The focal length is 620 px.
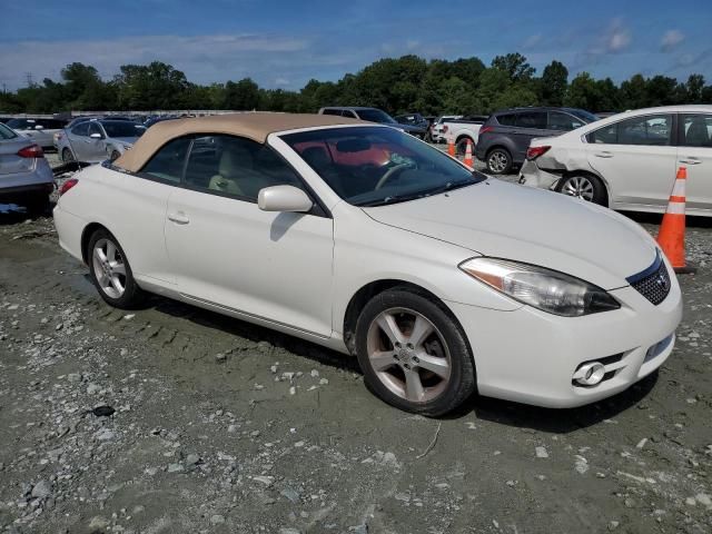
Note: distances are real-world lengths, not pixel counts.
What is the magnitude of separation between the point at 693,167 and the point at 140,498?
7.18 m

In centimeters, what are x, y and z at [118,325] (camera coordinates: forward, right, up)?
(484, -185, -46)

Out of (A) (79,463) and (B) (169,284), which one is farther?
(B) (169,284)

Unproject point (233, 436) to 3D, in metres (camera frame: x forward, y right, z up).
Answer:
(3.22, -0.64, -0.88)

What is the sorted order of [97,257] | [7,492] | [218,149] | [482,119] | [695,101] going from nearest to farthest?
[7,492]
[218,149]
[97,257]
[482,119]
[695,101]

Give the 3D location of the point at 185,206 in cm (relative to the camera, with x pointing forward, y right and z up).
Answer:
(420, -116, 41)

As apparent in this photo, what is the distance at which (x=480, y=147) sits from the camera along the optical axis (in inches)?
578

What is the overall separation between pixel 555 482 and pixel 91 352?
318 centimetres

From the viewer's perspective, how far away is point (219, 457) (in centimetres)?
304

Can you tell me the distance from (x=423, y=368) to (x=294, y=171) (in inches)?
55.0

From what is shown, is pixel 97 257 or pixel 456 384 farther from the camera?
pixel 97 257

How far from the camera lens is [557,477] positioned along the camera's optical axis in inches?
110

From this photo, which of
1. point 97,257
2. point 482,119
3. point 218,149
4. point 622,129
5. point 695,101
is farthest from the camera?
point 695,101

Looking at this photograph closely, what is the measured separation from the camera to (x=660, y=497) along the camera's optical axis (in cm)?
263

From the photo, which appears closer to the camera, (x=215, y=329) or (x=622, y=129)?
(x=215, y=329)

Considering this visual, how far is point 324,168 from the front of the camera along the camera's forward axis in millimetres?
3746

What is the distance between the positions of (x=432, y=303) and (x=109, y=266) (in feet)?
9.96

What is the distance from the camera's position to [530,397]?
296 centimetres

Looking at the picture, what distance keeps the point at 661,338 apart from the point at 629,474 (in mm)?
722

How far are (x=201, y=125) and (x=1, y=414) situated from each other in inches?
89.1

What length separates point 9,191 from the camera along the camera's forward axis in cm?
865

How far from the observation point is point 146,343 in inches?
177

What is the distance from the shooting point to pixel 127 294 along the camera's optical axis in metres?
4.92
